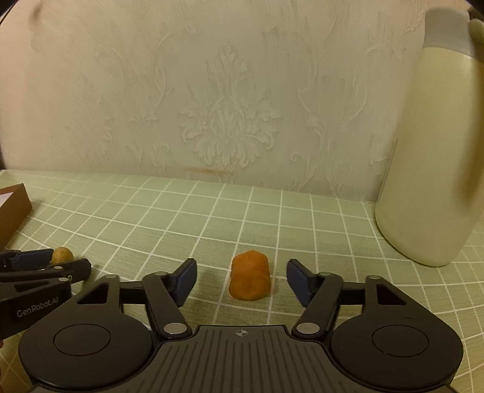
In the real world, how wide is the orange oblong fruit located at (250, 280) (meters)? 0.030 m
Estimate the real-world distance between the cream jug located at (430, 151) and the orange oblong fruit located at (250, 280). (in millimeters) 191 mm
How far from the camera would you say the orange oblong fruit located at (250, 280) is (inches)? 6.1 in
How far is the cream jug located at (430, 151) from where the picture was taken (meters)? 0.145 m
